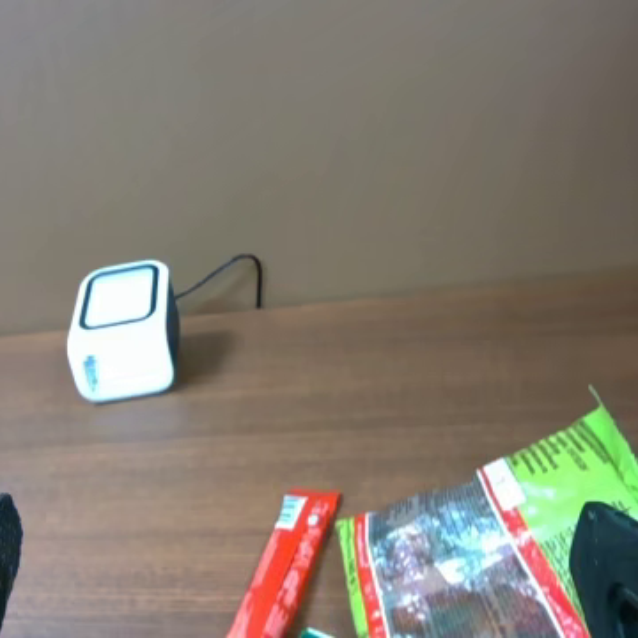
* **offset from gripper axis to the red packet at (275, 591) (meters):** left 0.012, down 0.185
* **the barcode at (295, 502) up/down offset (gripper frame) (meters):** down 0.182
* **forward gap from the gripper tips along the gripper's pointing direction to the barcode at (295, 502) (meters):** 0.206
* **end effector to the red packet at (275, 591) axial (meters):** 0.143
